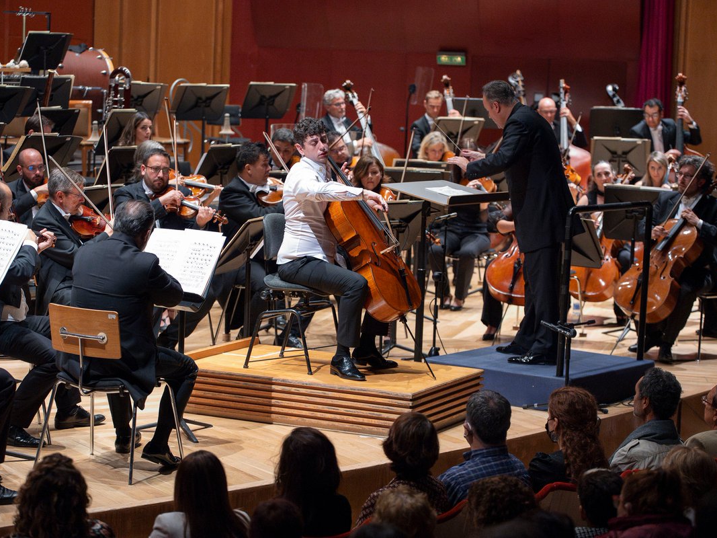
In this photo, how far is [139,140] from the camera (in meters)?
13.6

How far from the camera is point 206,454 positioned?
5.23 metres

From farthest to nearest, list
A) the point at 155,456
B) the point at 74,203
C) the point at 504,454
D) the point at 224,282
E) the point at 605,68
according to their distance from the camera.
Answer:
the point at 605,68 > the point at 224,282 > the point at 74,203 > the point at 155,456 > the point at 504,454

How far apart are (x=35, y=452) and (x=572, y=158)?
10248 millimetres

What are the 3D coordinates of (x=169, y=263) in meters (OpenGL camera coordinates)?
(-0.79, 0.02, -8.09)

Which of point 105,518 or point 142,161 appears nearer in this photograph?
point 105,518

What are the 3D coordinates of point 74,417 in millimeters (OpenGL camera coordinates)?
(-1296, -677, -8841)

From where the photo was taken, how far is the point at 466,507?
561 centimetres

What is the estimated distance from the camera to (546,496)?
6093 mm

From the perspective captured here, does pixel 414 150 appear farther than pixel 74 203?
Yes

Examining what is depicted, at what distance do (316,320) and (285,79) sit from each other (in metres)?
9.96

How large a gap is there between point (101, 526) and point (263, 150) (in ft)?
20.9

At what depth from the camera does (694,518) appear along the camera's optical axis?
490 cm

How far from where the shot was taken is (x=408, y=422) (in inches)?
233

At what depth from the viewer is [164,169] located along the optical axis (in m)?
10.5

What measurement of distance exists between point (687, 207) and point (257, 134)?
12064mm

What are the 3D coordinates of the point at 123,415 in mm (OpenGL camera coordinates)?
(-993, -620, -8168)

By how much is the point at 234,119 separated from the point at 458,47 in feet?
14.3

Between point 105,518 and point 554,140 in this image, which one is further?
point 554,140

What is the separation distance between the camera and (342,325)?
29.3 feet

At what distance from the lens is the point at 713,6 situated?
2145 cm

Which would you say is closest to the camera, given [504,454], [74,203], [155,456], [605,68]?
[504,454]

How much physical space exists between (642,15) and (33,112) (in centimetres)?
970
